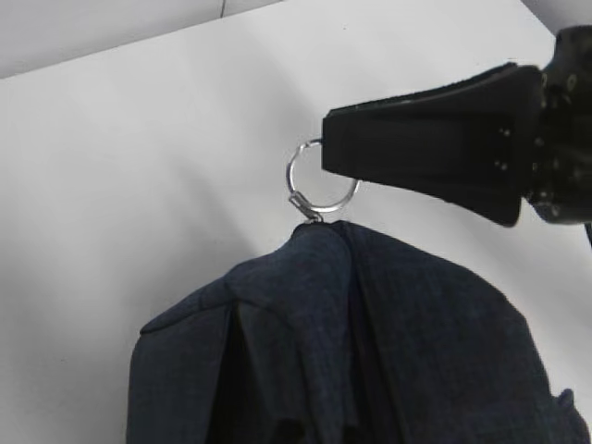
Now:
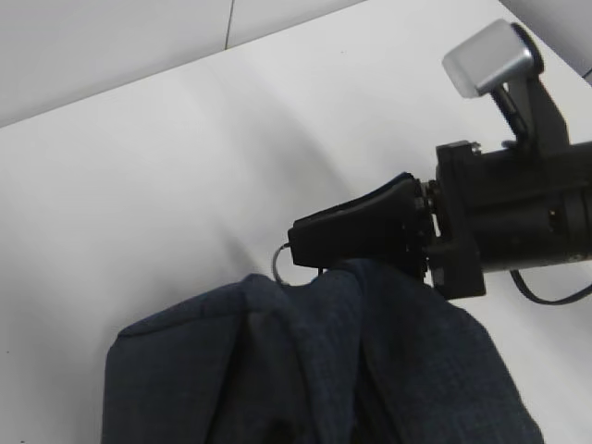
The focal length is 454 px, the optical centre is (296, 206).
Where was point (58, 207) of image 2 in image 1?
[28, 185]
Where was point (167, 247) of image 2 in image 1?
[148, 234]
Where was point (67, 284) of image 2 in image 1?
[35, 270]
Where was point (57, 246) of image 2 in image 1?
[26, 228]
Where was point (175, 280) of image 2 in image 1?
[155, 270]
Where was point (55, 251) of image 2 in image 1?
[23, 233]
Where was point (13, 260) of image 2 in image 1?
out of view
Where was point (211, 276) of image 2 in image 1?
[194, 266]
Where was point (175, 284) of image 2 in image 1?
[155, 274]
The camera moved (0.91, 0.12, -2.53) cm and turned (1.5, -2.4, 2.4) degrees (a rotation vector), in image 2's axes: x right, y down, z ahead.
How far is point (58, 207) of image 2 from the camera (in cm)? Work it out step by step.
Match in image 1: (28, 185)
Lens distortion: small
Corrected for the turn = (28, 185) rotated by (-1.5, 2.4, -2.4) degrees = (53, 208)
Parallax in x = 53 − 58 = -5 px, too small to triangulate
Depth ≈ 38.1 cm
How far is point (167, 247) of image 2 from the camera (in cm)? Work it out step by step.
Match in image 1: (148, 234)
Lens distortion: small
Corrected for the turn = (148, 234) rotated by (-1.5, 2.4, -2.4) degrees = (170, 251)
Parallax in y = 251 − 247 = 4 px, too small to triangulate
Depth ≈ 39.5 cm
